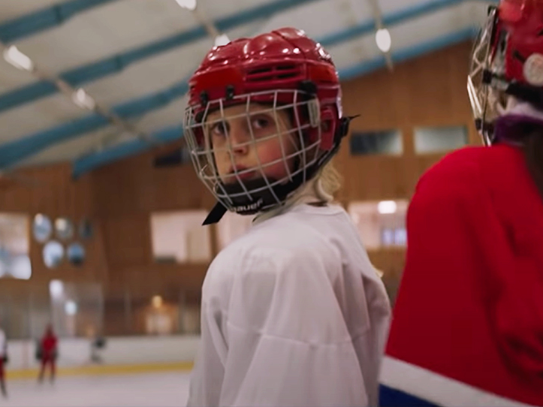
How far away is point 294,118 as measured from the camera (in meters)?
1.49

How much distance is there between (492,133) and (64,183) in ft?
60.2

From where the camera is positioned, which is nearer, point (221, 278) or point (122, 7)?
point (221, 278)

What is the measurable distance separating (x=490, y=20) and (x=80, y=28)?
1209 cm

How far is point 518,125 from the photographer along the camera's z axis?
1.19m

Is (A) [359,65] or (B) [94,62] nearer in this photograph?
(B) [94,62]

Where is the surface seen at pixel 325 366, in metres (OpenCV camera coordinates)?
(0.08, 0.24, 1.29)

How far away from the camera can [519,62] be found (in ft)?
3.89

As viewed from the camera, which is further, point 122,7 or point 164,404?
point 122,7

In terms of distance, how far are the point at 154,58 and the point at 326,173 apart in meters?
13.4

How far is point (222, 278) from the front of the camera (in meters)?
1.37

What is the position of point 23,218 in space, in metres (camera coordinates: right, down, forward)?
(-5.23, 0.33, 18.25)

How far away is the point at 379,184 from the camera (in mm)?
18439

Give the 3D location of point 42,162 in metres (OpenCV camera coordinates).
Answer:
(-4.94, -0.88, 18.63)

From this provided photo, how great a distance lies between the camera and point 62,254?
18.6 meters

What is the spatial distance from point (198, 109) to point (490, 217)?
629mm

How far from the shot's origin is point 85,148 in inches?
735

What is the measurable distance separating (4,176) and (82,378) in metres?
6.29

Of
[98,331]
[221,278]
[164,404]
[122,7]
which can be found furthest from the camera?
[98,331]

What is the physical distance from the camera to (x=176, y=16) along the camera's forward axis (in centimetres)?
1339

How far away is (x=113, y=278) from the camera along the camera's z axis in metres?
18.6

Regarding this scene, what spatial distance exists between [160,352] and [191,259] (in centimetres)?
337

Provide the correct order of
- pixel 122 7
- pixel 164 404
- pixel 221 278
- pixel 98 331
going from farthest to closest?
pixel 98 331, pixel 122 7, pixel 164 404, pixel 221 278
